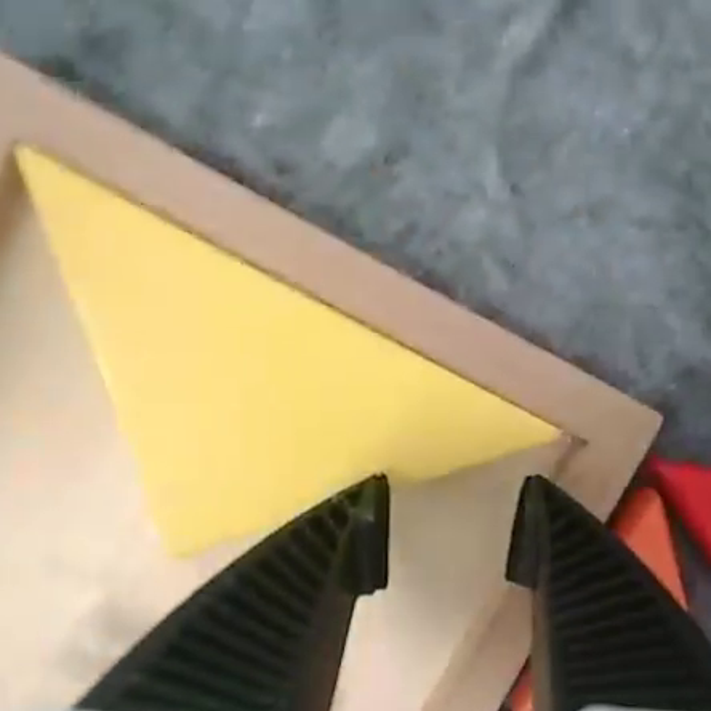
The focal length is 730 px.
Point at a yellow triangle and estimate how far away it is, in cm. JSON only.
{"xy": [249, 386], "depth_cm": 11.6}
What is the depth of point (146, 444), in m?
0.118
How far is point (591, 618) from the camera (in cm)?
9.1
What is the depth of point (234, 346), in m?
0.114
